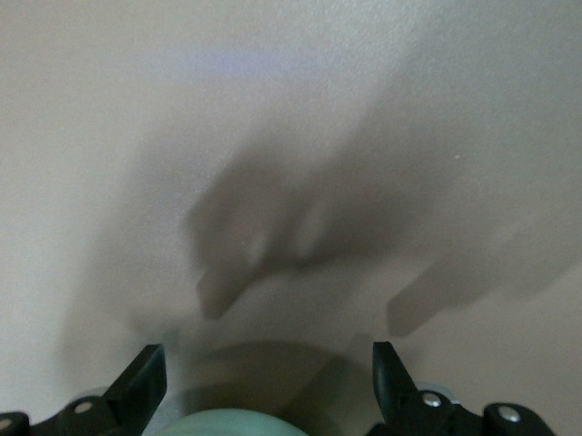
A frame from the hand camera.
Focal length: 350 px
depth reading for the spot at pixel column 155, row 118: 14 cm
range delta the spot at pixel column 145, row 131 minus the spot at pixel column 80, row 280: -3 cm
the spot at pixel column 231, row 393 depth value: 19 cm
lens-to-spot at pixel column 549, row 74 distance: 11 cm
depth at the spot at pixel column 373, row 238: 14 cm
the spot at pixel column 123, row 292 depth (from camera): 17 cm
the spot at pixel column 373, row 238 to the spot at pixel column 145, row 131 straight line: 10 cm
